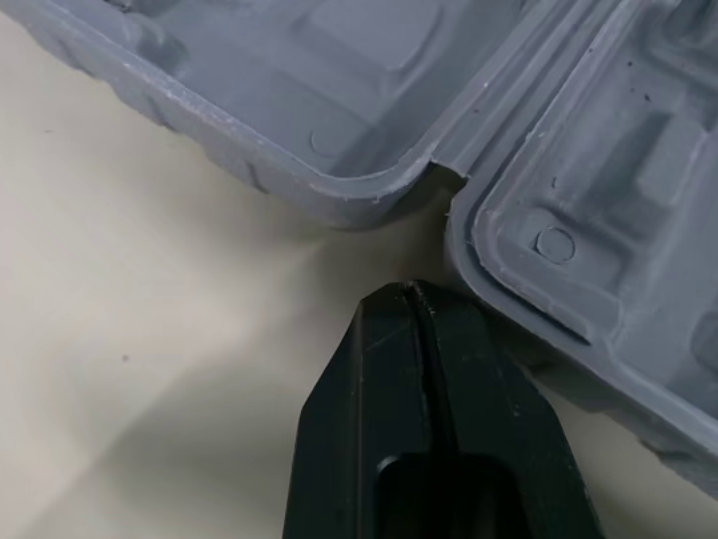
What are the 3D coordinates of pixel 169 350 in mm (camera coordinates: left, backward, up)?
(36, -99, -15)

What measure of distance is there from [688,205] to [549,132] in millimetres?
37

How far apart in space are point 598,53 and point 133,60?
0.087 metres

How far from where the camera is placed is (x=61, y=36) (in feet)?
0.327

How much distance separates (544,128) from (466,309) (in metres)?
0.038

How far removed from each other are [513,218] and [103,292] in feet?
0.259

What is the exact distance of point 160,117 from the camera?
4.25 inches

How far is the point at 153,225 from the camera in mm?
108

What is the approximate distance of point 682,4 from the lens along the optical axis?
0.118 m

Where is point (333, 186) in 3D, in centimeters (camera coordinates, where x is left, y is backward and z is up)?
(0.4, -8.7, 1.4)

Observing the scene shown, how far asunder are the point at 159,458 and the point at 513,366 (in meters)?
0.064

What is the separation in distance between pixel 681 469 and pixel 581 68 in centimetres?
7.2

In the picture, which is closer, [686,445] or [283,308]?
[686,445]

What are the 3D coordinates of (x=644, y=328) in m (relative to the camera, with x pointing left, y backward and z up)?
(-0.051, -0.094, -0.010)

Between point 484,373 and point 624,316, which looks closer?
point 484,373

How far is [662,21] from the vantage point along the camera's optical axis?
11.7 centimetres

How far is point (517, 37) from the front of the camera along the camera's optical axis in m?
0.098

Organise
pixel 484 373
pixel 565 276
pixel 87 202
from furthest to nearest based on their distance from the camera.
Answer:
pixel 87 202 > pixel 565 276 > pixel 484 373

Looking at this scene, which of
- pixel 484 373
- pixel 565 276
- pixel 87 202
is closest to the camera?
pixel 484 373

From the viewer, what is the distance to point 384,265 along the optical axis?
104mm

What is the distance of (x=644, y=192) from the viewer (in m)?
0.101

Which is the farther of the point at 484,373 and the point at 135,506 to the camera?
the point at 135,506

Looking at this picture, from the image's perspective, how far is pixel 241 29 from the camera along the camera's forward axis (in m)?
0.118
